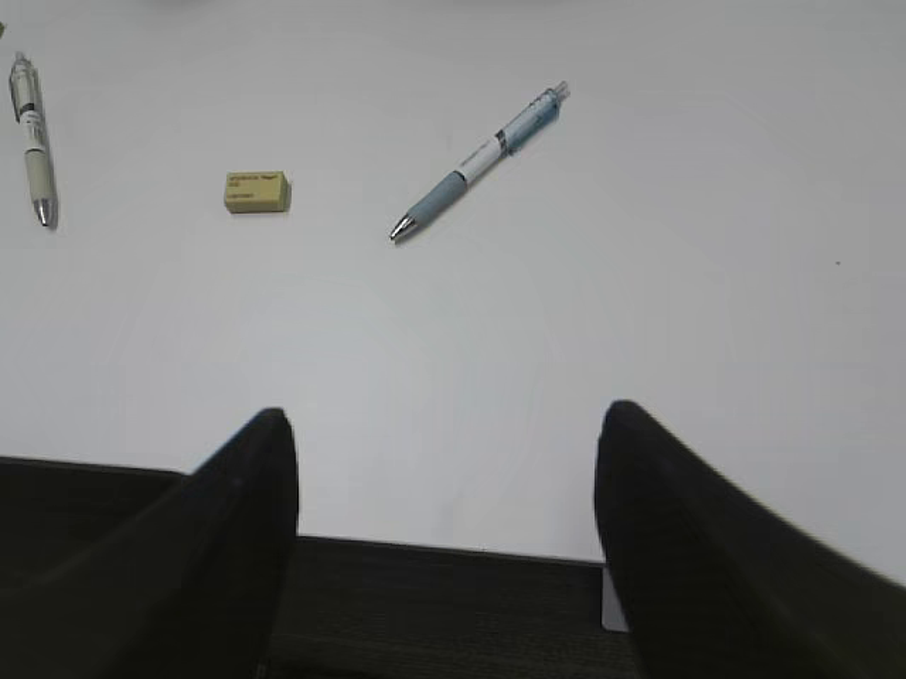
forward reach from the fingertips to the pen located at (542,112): 32cm
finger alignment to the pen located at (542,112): 6cm right, 1cm up
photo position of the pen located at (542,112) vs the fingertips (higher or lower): higher
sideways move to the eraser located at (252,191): 10cm left
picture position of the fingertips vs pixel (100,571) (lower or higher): higher
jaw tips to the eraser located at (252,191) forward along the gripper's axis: 28cm
